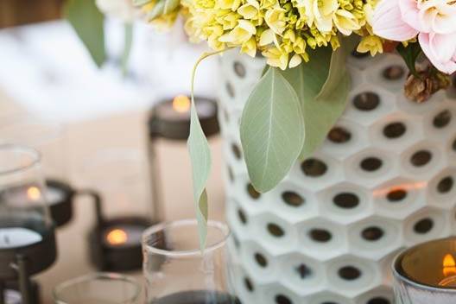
The distance from the camera to the green eucalyptus leaf at (199, 159) is 36.5 inches.
The camera sees the glass rim at (181, 224) at a depth of 40.9 inches.
The depth of the point at (427, 146) is 39.4 inches.
The depth of the point at (401, 237) is 40.0 inches.
From the look of it, the point at (330, 146) is 39.3 inches from the camera.
Measured point to point, the point at (427, 146) and the glass rim at (181, 224) are 7.0 inches apart.
The distance of the point at (333, 230) from the green eucalyptus leaf at (199, 159) is about 5.4 inches.
The point at (333, 230) is at a depth of 40.1 inches.
